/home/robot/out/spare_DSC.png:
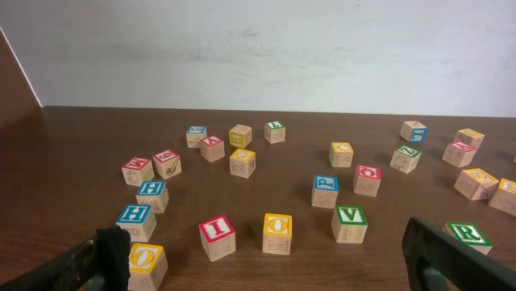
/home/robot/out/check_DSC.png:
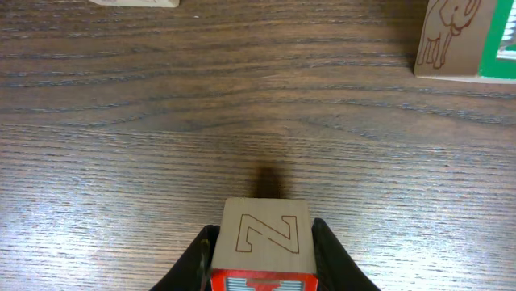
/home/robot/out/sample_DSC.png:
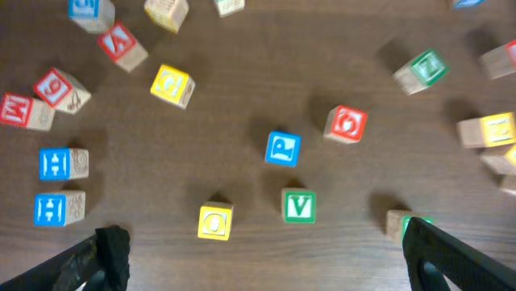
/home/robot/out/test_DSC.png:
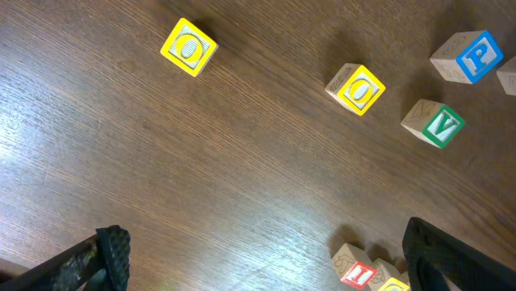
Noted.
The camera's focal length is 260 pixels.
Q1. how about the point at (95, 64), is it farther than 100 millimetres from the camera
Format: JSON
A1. {"value": true}

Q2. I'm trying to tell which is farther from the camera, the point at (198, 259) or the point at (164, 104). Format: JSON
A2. {"value": "point at (198, 259)"}

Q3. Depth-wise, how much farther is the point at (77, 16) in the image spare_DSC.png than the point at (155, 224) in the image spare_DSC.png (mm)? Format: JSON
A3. {"value_mm": 243}

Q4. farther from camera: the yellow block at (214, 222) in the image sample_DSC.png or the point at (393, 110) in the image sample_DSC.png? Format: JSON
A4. {"value": "point at (393, 110) in the image sample_DSC.png"}

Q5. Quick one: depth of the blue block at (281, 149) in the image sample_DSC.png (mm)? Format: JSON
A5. {"value_mm": 260}

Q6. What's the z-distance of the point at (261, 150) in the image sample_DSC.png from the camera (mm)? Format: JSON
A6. {"value_mm": 292}

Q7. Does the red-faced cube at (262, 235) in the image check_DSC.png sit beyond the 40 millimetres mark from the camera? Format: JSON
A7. {"value": true}

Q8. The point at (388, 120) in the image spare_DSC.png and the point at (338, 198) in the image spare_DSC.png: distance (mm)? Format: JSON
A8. {"value_mm": 323}

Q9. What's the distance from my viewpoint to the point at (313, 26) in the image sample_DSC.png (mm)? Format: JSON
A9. {"value_mm": 301}

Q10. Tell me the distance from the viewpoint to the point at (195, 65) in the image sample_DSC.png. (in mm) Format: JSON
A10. {"value_mm": 298}

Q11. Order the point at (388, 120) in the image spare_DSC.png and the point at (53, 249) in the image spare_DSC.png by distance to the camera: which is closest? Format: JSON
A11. {"value": "point at (53, 249) in the image spare_DSC.png"}

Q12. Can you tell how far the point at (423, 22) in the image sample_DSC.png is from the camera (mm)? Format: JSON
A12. {"value_mm": 302}

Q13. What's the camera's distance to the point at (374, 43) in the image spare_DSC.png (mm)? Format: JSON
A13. {"value_mm": 557}

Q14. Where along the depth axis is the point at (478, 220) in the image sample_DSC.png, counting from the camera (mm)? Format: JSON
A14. {"value_mm": 289}

